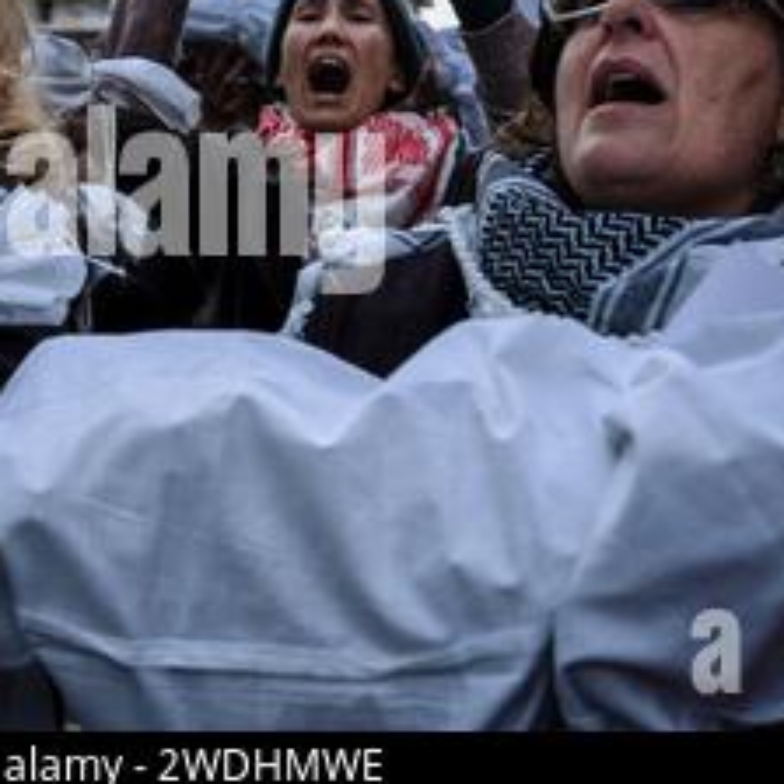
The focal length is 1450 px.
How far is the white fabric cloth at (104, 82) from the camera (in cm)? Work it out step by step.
Opposite edges: (32, 73), (198, 95)
Actual span: about 33.2 cm
Apparent span = sqrt((198 - 32)^2 + (95 - 73)^2) = 167 px
Depth = focal length * actual span / apparent span = 1450 * 33.2 / 167 = 288.3 cm
